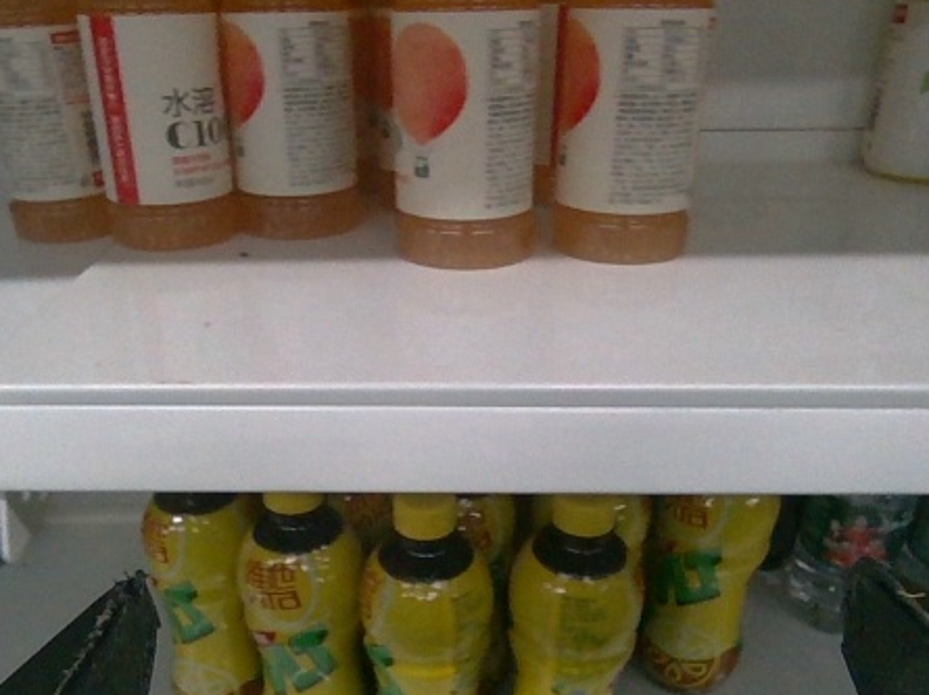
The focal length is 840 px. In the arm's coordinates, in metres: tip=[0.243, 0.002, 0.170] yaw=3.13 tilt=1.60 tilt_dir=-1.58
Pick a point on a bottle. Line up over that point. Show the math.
Bottle: pixel (424, 581)
Going straight down, the gripper lands: below the picture
Error right in the picture ≈ -0.008 m
Error up in the picture ≈ 0.235 m
Picture right, in the arm's axes = (cos(yaw), sin(yaw)) = (cos(3.13), sin(3.13)) = (-1.000, 0.012)
Picture up, in the arm's axes = (-sin(yaw), cos(yaw)) = (-0.012, -1.000)
Move = error right × picture right + error up × picture up = -0.008 × (-1.000, 0.012) + 0.235 × (-0.012, -1.000) = (0.005, -0.235) m
Goal = tip + move = (0.243, 0.002) + (0.005, -0.235) = (0.248, -0.233) m
Distance to move = √(0.005² + (-0.235)²) = 0.235 m
Already lined up (within 0.02 m)? 0.235 ≥ 0.02, so no
